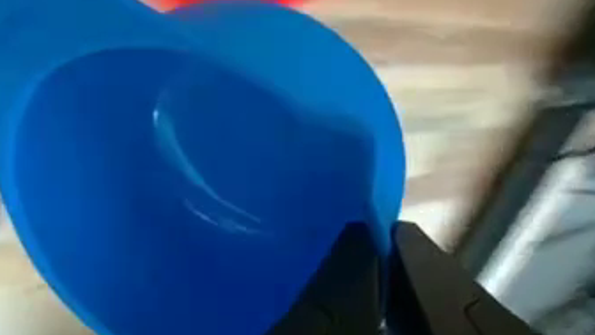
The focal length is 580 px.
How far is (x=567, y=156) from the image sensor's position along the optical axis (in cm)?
54.3

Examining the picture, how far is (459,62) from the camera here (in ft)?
1.279

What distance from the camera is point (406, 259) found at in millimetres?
87

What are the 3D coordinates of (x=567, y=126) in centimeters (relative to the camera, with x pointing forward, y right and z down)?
(49.8, 23.8, -3.6)

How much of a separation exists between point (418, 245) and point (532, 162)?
47.3 cm

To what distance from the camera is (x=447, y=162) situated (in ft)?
1.545

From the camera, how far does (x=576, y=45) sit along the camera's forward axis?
1.485 ft

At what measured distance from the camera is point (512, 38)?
40.4cm

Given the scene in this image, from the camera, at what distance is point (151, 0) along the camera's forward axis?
246 mm

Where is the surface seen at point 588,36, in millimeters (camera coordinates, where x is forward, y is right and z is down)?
(450, 234, -105)

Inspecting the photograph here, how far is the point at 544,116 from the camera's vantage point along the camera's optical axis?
495 mm

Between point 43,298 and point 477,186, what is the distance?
373 millimetres

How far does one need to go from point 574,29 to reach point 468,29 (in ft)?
0.400

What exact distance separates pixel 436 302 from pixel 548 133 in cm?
47.7

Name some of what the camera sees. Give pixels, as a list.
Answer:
- blue measuring cup (195, 201)
